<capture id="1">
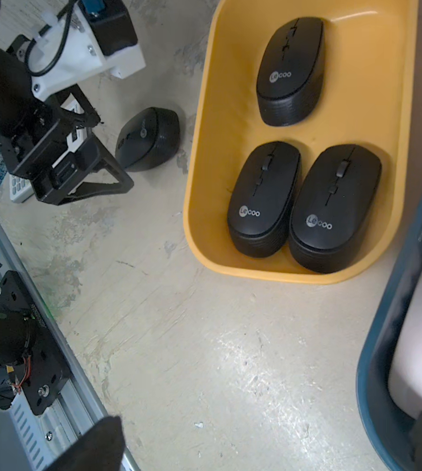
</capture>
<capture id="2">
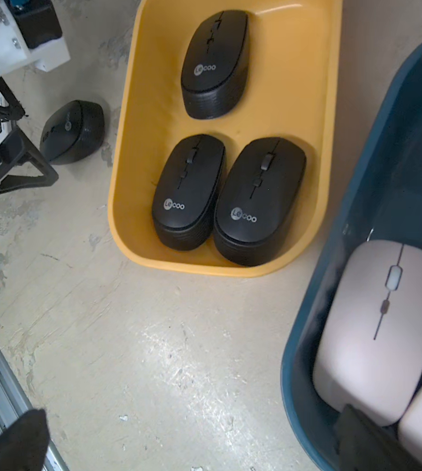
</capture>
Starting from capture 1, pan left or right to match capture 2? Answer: right
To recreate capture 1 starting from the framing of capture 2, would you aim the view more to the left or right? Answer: left
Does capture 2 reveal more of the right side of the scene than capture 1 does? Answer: yes
